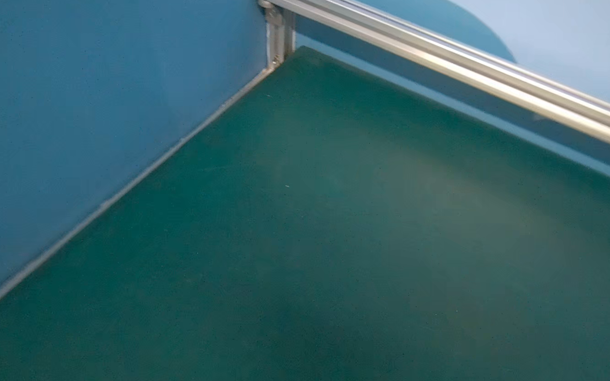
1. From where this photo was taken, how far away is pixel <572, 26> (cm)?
35.0 cm
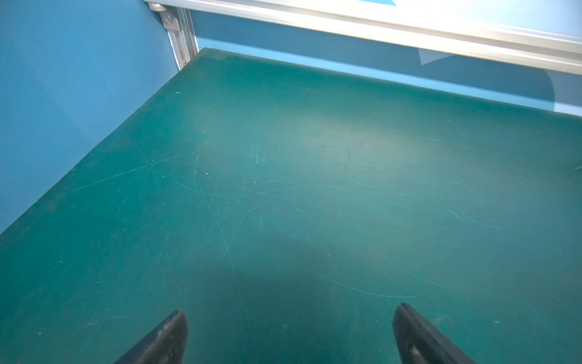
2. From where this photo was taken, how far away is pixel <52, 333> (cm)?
12.9 cm
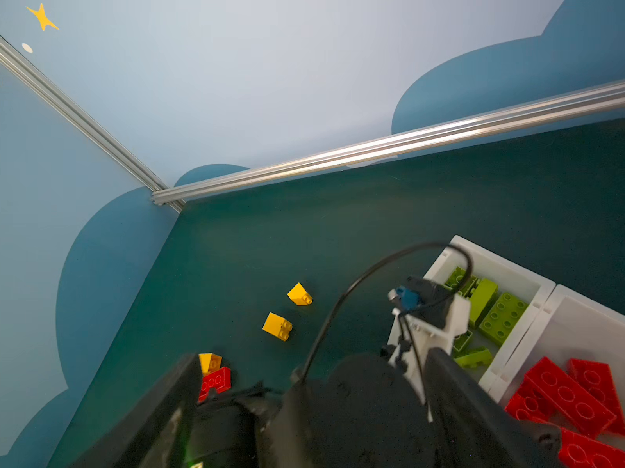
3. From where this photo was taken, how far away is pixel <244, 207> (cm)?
78.6 cm
